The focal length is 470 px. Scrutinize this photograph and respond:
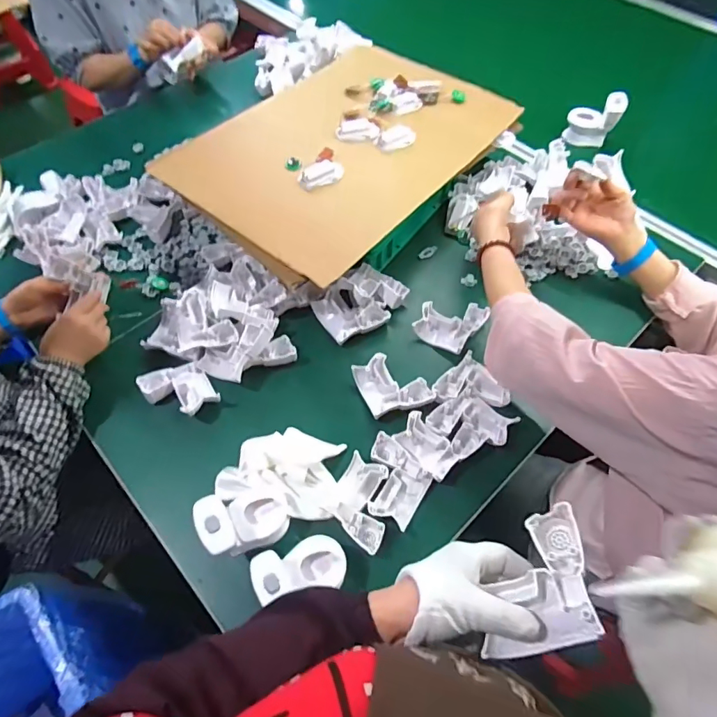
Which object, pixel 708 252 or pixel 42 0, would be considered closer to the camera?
pixel 708 252

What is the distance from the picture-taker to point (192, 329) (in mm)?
736

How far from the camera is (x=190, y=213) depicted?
90.1 centimetres

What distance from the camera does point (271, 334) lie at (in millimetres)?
734

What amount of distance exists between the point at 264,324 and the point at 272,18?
1008mm

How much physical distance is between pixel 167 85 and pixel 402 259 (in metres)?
0.813

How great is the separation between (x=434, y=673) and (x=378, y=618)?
8.6 centimetres

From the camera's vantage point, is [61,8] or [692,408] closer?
[692,408]

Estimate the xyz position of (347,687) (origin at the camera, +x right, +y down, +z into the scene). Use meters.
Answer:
(-0.006, 0.175, 0.249)

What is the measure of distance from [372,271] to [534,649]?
586 mm

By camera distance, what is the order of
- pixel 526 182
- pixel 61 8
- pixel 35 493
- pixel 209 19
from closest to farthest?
1. pixel 35 493
2. pixel 526 182
3. pixel 61 8
4. pixel 209 19

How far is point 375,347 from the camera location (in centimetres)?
79.0

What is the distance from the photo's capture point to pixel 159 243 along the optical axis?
863 millimetres

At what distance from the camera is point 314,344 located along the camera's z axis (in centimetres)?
78.1

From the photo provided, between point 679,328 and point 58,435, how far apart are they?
0.975 meters

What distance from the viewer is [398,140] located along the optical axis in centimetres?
85.8

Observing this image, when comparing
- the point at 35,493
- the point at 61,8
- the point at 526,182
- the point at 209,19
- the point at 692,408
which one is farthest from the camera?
the point at 209,19

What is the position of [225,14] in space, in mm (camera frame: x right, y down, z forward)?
(-347, -899, 1222)

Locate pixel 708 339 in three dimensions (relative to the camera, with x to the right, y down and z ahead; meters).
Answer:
(0.576, -0.031, 0.768)

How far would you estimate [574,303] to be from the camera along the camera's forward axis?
83.6cm

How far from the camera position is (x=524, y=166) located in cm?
94.0

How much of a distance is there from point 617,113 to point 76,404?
114.0 centimetres

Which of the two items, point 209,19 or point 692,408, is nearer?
point 692,408
